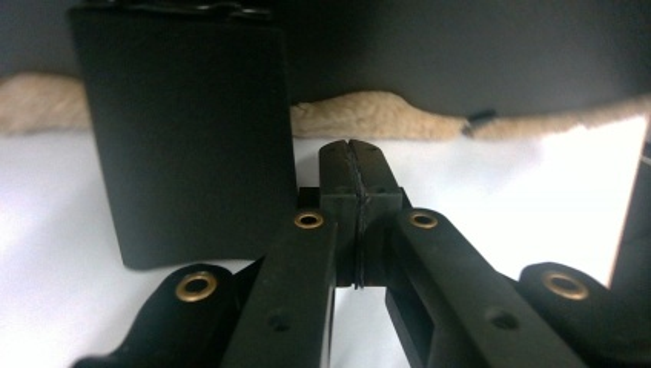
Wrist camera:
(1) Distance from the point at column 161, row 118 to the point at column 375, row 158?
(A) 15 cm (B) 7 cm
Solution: B
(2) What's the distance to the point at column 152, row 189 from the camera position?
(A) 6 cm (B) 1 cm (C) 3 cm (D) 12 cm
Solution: D
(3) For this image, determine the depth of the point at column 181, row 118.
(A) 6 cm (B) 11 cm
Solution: B
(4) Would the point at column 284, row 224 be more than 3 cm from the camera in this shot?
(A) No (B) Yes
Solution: B
